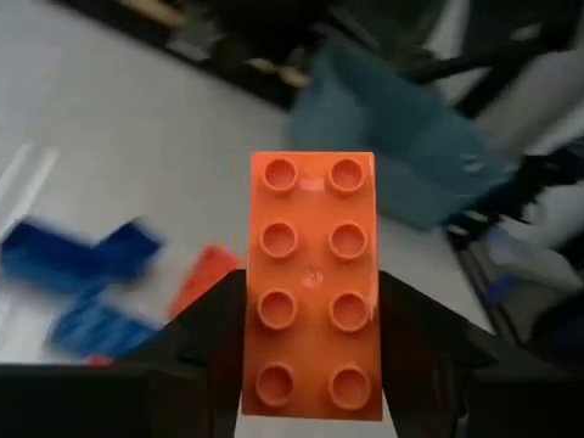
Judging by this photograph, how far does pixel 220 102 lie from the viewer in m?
0.527

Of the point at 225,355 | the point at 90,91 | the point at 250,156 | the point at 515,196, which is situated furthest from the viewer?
the point at 515,196

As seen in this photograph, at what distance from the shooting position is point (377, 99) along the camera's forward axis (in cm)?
60.7

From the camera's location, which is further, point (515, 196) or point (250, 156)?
point (515, 196)

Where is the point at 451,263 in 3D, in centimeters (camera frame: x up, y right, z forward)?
(-6.1, 21.9, 56.1)

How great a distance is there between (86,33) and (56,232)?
35.1cm

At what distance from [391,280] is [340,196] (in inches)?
0.95

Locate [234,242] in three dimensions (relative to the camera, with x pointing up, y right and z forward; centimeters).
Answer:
(-2.2, -5.4, 36.0)

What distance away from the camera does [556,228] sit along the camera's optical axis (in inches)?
112.44

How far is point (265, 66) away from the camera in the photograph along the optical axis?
64.6 centimetres

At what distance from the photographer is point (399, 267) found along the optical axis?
18.96 inches

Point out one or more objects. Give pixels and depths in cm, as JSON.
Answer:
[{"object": "long orange block", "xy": [310, 280], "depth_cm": 9.2}]

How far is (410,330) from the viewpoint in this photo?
7.6cm

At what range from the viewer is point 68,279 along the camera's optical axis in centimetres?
22.6

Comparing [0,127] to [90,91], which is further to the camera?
[90,91]

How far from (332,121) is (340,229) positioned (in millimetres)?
362

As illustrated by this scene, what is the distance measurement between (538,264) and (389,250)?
1.672 ft

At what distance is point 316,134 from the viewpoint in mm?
458
